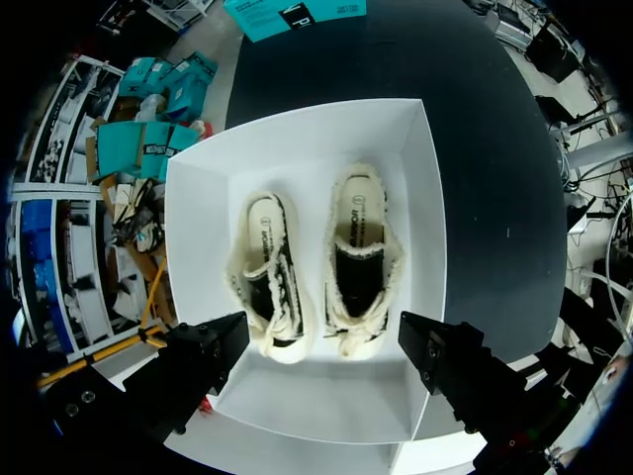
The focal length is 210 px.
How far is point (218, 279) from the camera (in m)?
0.30
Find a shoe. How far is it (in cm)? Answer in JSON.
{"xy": [363, 251], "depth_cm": 21.3}
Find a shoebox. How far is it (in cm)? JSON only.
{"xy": [326, 398], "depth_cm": 24.8}
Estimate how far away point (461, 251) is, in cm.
26.2
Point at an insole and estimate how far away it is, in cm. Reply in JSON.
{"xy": [361, 203], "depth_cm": 26.3}
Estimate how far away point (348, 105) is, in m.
0.15
